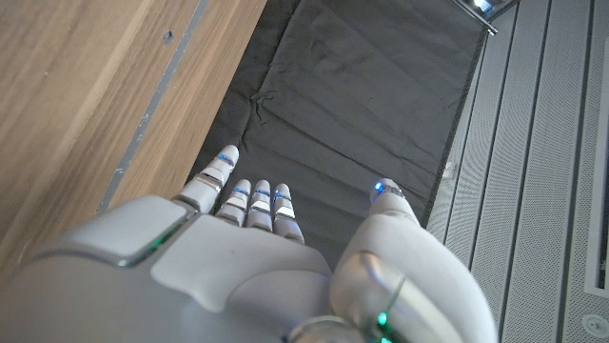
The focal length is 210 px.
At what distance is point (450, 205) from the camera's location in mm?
1557

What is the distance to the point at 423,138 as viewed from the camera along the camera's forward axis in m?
0.853

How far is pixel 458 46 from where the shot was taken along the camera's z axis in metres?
0.881

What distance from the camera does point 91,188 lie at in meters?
0.204

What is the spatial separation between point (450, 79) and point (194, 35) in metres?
0.987

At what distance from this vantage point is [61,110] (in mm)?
148

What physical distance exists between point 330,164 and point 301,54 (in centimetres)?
34.7

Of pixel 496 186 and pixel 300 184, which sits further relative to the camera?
pixel 496 186

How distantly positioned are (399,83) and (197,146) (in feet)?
2.443

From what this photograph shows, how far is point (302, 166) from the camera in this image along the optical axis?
69.1cm

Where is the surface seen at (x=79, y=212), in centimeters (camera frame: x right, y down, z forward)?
(-21.0, 3.2, 20.1)

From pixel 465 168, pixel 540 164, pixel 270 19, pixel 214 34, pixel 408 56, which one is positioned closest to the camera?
pixel 214 34

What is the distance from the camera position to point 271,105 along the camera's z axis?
659 mm

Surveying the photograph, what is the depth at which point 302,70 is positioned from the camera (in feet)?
2.292

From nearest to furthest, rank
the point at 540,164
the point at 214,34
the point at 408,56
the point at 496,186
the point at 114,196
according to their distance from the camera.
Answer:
the point at 114,196 → the point at 214,34 → the point at 408,56 → the point at 540,164 → the point at 496,186

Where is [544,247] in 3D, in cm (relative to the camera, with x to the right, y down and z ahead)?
(120.6, 32.1, 104.2)

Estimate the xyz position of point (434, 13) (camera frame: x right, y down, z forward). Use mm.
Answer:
(537, -602, 845)

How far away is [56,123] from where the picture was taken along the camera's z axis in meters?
0.148

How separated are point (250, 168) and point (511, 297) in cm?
143.4

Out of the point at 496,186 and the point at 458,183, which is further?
the point at 458,183

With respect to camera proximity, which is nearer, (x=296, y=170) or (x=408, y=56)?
(x=296, y=170)

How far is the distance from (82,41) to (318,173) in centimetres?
60.9

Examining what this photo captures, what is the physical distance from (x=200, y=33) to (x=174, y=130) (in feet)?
0.440
